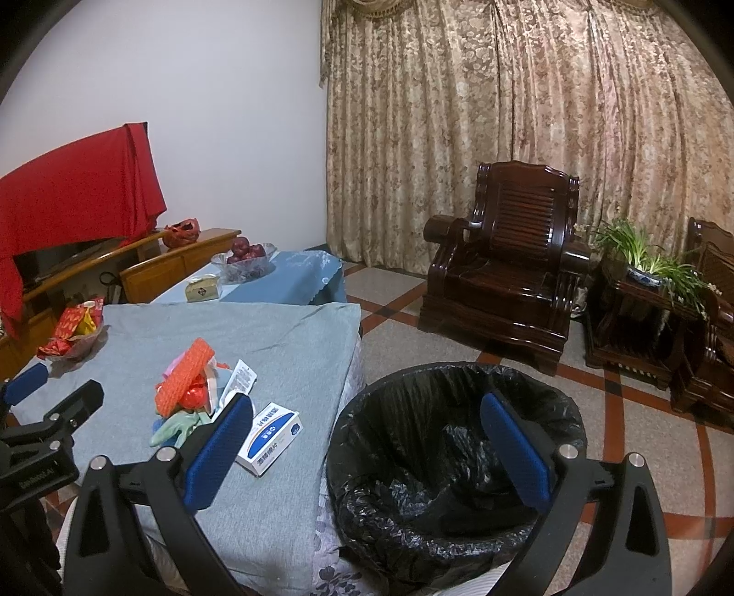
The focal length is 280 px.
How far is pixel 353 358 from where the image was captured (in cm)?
52.9

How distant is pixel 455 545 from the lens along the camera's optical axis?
183mm

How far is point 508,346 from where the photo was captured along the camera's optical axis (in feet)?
4.583

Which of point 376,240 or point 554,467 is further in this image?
point 376,240

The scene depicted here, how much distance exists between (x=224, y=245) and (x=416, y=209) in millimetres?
1522

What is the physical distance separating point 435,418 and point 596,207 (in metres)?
1.791

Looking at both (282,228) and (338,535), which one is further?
(282,228)

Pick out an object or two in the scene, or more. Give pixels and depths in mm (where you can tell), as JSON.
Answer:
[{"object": "potted plant", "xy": [652, 262]}, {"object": "black bag", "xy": [454, 459], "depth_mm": 427}, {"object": "box", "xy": [271, 434], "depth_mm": 328}, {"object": "dark wooden armchair", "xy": [505, 280], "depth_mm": 1308}]

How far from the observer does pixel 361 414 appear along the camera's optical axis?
1.248 ft

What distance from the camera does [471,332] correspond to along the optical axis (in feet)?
4.574

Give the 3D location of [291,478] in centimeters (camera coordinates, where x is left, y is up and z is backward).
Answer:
(9.4, -20.3, -29.4)

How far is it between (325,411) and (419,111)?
2330 mm

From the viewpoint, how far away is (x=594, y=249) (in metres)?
1.320

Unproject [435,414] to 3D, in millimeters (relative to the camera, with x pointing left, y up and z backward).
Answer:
(-115, -174, -452)

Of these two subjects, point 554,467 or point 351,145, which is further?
point 351,145

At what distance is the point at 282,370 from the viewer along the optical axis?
0.509 meters

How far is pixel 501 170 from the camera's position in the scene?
1543 mm

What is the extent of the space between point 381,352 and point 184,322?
0.948 meters
